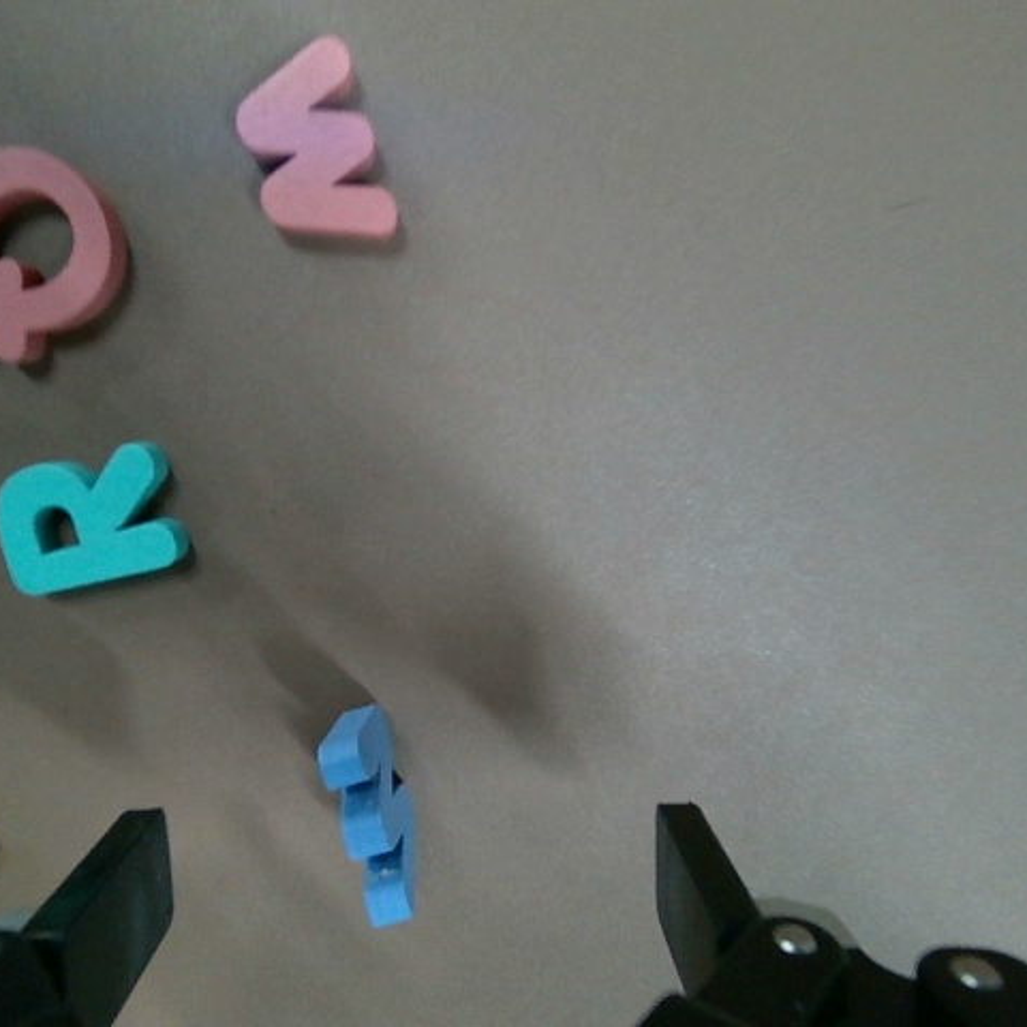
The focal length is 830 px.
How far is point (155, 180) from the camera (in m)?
0.161
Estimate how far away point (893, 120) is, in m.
0.166
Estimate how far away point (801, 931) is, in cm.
10.3
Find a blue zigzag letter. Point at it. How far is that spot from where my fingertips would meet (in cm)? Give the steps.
Where the fingertips would meet: pixel (414, 818), depth ≈ 16.4 cm
Blue zigzag letter: pixel (369, 826), depth ≈ 15.4 cm
Ahead = object depth − fingertip depth = 15.4 − 16.4 = -1.0 cm
Right of the fingertips ≈ -0.8 cm
Down from the fingertips ≈ -0.2 cm
Straight-line distance = √(ahead² + right² + down²) = √((-1.0)² + (-0.8)² + (-0.2)²) = 1.3 cm
